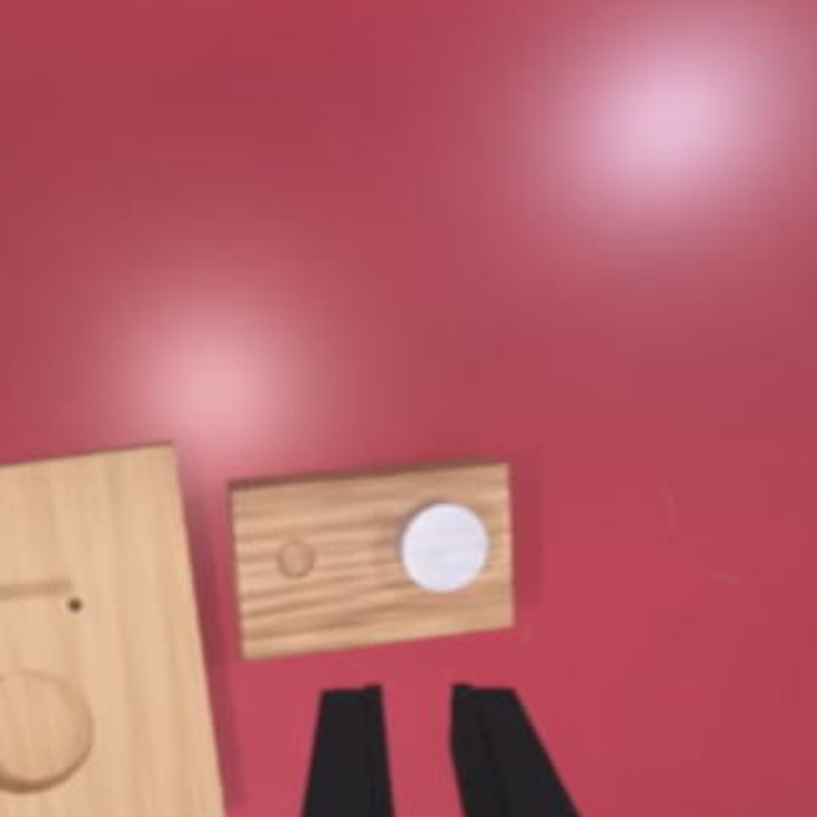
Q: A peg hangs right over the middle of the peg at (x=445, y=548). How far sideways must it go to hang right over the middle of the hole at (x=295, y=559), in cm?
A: 5.1 cm
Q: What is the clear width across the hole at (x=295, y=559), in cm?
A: 1.4 cm
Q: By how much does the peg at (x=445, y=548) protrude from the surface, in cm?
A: 1.1 cm
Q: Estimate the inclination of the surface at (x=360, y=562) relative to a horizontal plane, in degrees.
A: 0°
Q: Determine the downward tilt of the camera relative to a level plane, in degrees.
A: 73°
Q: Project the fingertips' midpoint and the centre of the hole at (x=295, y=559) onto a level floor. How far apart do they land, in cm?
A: 3.7 cm
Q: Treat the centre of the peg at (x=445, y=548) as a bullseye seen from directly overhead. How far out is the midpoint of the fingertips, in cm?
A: 7.3 cm
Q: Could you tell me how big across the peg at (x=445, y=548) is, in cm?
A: 3.0 cm
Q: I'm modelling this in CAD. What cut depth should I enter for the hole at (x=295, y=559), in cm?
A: 0.4 cm
